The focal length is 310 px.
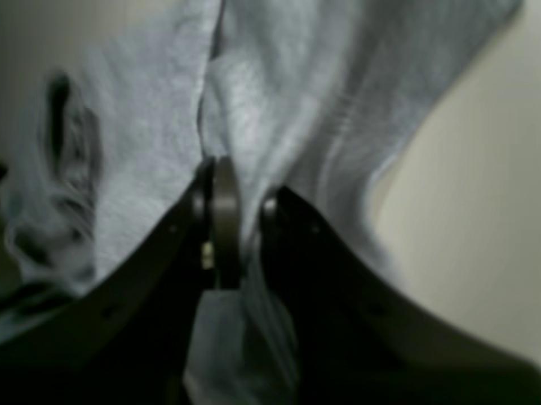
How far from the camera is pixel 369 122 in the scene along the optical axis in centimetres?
11.2

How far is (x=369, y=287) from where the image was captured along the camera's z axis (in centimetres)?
6.5

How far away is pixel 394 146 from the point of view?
11.0 cm

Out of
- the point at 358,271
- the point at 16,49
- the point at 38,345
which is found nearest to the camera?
the point at 38,345

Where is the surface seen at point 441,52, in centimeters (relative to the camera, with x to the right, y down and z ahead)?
(5.4, -4.8, 10.3)

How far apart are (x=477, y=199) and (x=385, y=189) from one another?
0.091 feet

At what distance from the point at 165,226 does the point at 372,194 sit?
7.4 centimetres

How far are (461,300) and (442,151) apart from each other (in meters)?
0.054

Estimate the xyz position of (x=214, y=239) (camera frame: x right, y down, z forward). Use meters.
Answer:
(-0.017, 0.012, 0.095)

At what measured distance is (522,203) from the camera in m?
0.100

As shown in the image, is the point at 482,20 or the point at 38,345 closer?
the point at 38,345

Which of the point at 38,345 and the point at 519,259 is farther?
the point at 519,259

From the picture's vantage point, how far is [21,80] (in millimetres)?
337

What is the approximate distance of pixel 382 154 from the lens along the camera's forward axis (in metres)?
0.112

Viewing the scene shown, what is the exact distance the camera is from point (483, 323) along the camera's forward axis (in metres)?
0.113

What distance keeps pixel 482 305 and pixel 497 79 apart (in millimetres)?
74

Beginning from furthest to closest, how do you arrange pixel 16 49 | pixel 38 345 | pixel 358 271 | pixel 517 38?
1. pixel 16 49
2. pixel 517 38
3. pixel 358 271
4. pixel 38 345

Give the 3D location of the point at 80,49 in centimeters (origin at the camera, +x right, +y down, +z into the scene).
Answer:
(-16.0, -13.0, 24.7)

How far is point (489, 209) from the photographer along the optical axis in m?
0.105

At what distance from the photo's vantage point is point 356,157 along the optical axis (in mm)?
115

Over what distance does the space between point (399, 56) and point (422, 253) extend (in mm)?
70

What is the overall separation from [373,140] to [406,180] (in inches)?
0.78

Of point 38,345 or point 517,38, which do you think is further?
point 517,38
